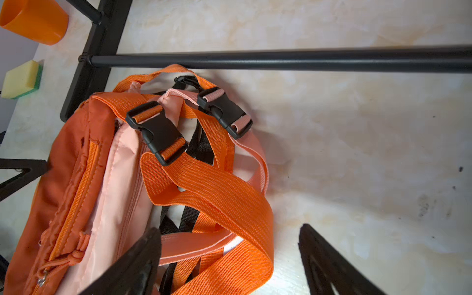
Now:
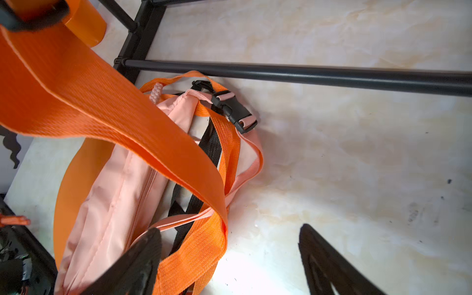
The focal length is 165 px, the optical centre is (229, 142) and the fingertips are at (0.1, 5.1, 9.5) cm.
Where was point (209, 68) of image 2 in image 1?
[189, 59]
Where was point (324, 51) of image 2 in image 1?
[316, 32]
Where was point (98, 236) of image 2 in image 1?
[79, 270]
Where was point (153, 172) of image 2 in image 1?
[137, 189]
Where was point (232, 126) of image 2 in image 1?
[224, 130]
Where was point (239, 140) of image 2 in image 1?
[233, 145]
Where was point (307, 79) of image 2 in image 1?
[300, 65]
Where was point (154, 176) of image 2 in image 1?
[138, 193]
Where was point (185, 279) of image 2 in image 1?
out of view
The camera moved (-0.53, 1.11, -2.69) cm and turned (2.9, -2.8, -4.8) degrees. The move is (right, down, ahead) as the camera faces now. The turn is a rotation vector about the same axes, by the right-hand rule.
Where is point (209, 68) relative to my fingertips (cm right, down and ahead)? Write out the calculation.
Same point in image 1: (189, 59)
Lens distortion: small
With the camera's turn undone = (189, 59) rotated by (-2.9, 2.8, 4.8) degrees = (205, 67)
Disparity in x = 205 - 209 = -4 px, too small to triangulate
Depth by eye ~ 27.3 cm
Right of the camera ~ -3.4 cm
Down from the camera ~ -11.3 cm
From the fingertips = (right, down, depth) - fingertips = (-3.4, -11.3, 27.3) - (0.1, 5.1, 9.5) = (-3.5, -16.4, 17.8) cm
Would the fingertips close on that exact spot? no
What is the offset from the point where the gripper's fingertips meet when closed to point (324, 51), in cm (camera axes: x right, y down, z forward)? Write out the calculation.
Same point in image 1: (316, 32)
Lens distortion: small
With the camera's turn undone = (316, 32) rotated by (-2.9, 2.8, 4.8) degrees = (332, 49)
Disparity in x = 332 - 324 = 8 px, too small to triangulate
Depth by eye ~ 24.0 cm
Right of the camera ~ 13.8 cm
Down from the camera ~ -12.2 cm
From the fingertips = (right, down, depth) - fingertips = (13.8, -12.2, 24.0) - (0.1, 5.1, 9.5) = (13.7, -17.3, 14.5) cm
Would the fingertips close on that exact spot? no
